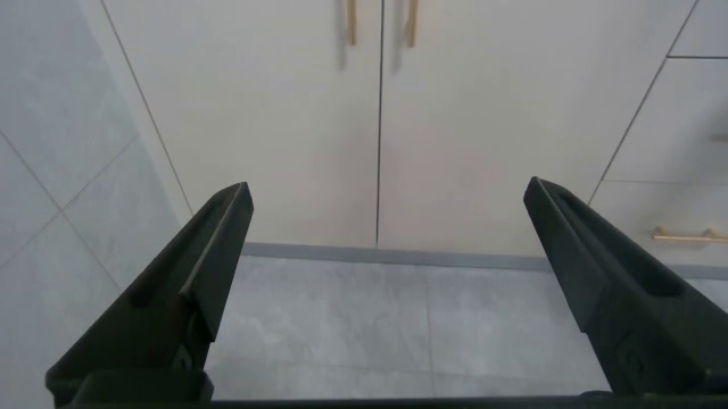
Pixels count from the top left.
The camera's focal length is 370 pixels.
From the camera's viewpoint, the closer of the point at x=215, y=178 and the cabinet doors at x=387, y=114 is the cabinet doors at x=387, y=114.
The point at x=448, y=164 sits 0.677 metres from the camera.
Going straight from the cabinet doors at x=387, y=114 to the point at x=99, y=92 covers 0.441 metres.
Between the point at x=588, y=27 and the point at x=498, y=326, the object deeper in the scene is the point at x=498, y=326.
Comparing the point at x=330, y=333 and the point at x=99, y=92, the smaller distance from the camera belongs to the point at x=99, y=92.
